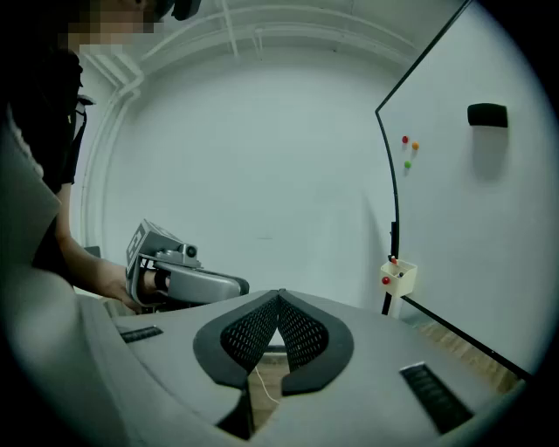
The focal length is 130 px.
The distance from the camera to the point at [205, 175] is 0.837 meters.
The estimated depth of the point at [286, 154] from the camera is 0.849 meters.
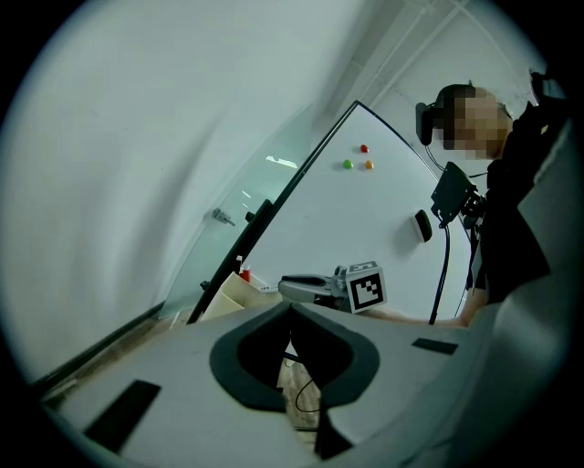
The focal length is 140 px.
The distance from the camera to the point at [225, 201] is 0.921 meters.
The estimated depth of the point at [283, 154] from the camera is 1.051 meters.
